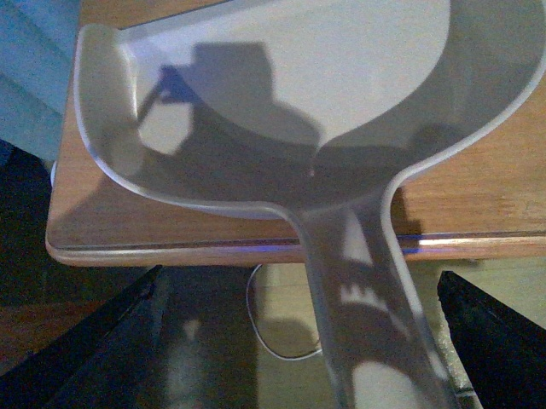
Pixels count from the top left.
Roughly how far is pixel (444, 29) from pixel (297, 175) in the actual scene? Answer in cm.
11.8 centimeters
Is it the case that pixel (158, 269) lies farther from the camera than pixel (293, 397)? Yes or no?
no
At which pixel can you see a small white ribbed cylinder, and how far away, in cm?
not visible
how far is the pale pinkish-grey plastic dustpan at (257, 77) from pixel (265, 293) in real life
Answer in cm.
54.5 centimeters
